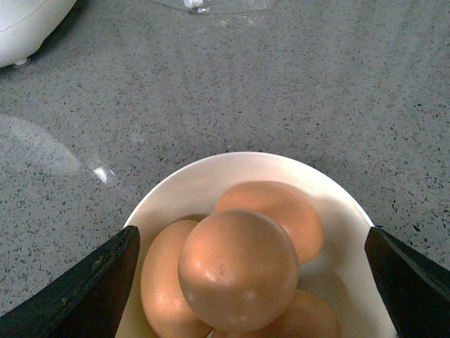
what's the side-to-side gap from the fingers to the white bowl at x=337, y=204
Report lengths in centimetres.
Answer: Right 4.2 cm.
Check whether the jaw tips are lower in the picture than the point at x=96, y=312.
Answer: No.
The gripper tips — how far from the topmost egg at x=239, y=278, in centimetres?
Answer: 2.1 cm.
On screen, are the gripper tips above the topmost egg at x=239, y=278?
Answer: Yes.
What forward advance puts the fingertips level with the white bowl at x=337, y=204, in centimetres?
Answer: 2.6 cm.
